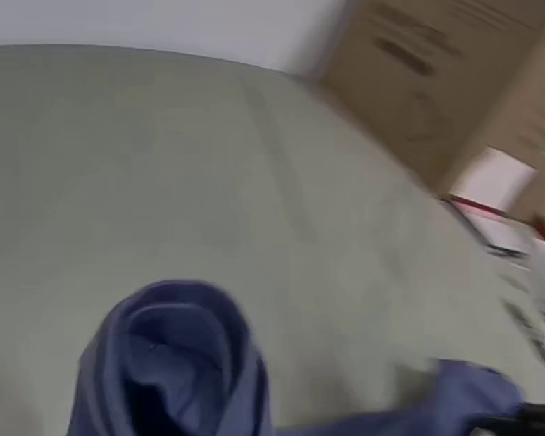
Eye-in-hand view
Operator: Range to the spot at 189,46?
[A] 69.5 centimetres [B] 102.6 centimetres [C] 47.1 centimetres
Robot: B
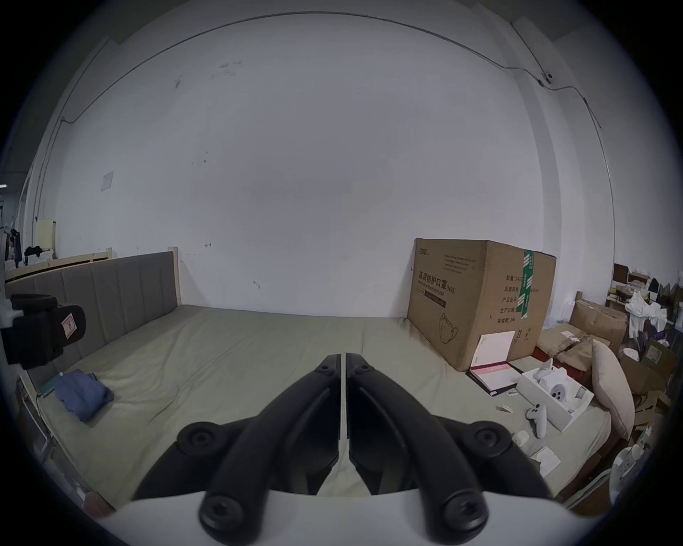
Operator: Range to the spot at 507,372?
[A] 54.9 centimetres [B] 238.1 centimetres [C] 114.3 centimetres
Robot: A
